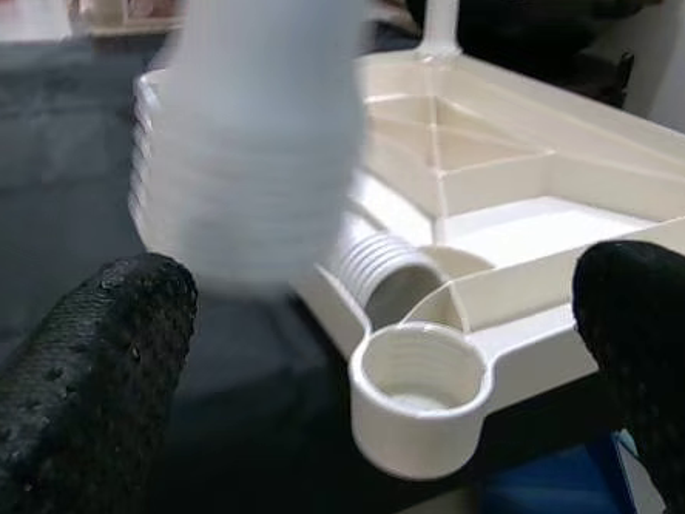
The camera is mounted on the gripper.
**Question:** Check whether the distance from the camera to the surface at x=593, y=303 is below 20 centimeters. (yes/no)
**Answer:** Yes

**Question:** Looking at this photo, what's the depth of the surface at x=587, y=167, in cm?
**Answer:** 41.5 centimeters

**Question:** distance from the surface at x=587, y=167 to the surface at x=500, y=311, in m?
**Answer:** 0.170 meters

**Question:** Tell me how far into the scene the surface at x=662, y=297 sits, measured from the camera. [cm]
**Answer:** 8.0 centimeters

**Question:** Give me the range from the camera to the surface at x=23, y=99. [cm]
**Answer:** 59.2 centimeters

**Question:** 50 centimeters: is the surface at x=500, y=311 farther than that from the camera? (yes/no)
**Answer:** No

